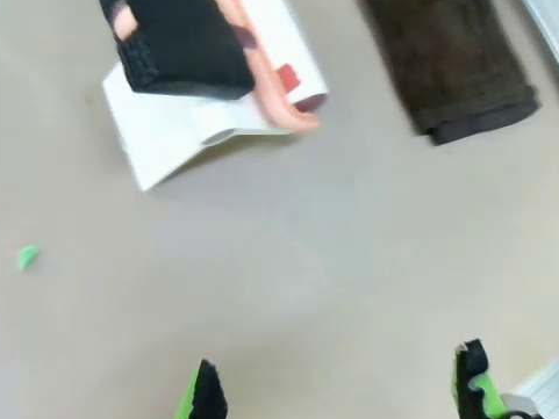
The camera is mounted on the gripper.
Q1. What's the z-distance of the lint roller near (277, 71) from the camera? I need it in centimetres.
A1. 29.1 cm.

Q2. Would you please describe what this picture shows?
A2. A pale grey surface holds a folded dark brown cloth, a white roll with a loose sheet and pinkish parts beside a black block-like piece, and a small green bit, with green and black gripper fingers at the bottom edge.

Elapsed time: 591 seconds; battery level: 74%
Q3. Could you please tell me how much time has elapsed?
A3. The elapsed time is 591 seconds.

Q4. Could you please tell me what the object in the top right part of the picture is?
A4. A folded cloth

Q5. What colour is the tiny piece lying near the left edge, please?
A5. Green

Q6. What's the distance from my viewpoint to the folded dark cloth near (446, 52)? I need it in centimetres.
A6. 37.1 cm.

